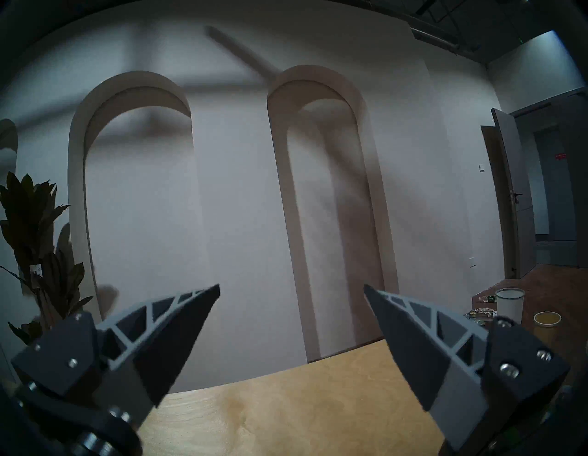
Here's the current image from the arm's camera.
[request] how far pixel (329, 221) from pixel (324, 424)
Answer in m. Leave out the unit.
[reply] 1.52
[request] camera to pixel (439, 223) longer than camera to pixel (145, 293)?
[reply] Yes.
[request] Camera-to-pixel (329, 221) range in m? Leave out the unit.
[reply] 1.73
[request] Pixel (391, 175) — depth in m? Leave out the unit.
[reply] 1.68
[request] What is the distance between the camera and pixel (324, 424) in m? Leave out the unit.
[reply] 0.26
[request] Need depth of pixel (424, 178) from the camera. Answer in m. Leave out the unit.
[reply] 1.78
